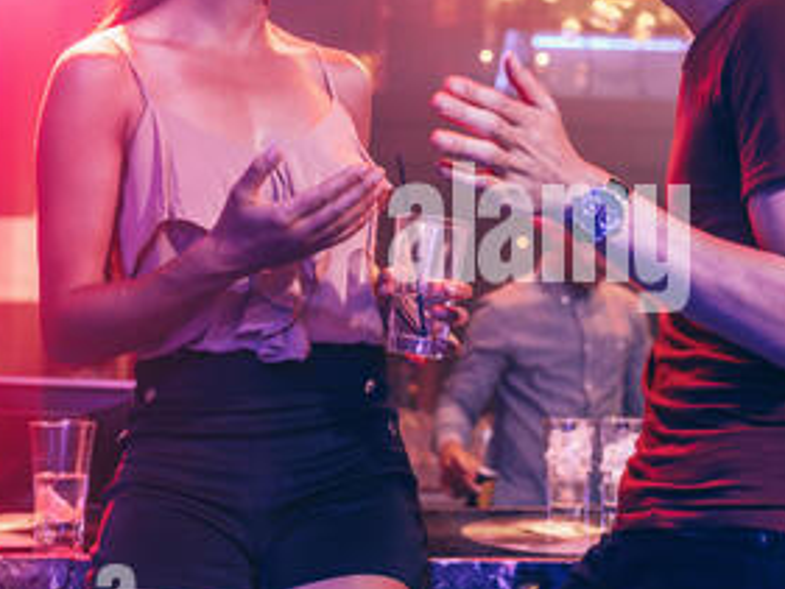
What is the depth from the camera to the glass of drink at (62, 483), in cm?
152.3
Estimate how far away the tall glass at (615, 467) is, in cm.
179.4
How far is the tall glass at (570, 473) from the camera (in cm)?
182.3
